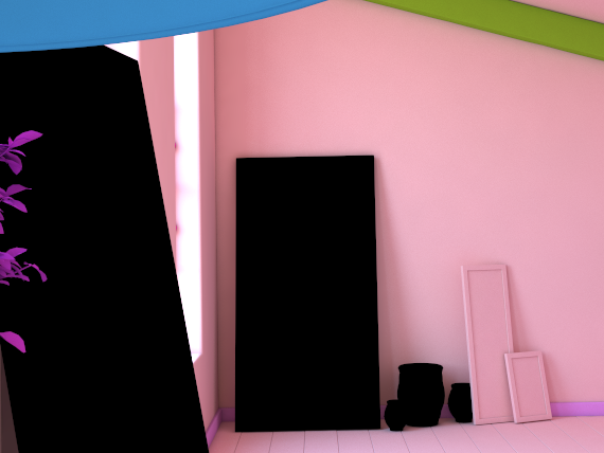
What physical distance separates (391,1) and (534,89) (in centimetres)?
141

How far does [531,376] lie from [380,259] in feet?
5.12

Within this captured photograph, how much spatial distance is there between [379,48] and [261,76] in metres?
1.03

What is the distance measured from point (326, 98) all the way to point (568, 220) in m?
2.27

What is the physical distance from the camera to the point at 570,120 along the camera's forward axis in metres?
7.84

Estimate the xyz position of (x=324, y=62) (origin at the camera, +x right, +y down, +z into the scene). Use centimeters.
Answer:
(19, -138, 787)

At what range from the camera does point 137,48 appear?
452 cm

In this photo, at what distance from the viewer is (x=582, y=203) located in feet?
25.7

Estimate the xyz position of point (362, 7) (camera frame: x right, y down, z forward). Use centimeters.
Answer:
(51, -184, 787)

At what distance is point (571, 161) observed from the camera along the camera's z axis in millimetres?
7840

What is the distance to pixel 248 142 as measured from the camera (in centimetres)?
788

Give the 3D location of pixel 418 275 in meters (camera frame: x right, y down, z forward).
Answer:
(0.97, 0.41, 7.86)

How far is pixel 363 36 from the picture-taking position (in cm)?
787

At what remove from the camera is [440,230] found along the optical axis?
7.86 meters

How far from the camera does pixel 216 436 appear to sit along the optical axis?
7297 millimetres

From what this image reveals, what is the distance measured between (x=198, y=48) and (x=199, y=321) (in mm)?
1989

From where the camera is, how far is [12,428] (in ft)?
8.45

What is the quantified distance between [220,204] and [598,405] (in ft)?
11.7
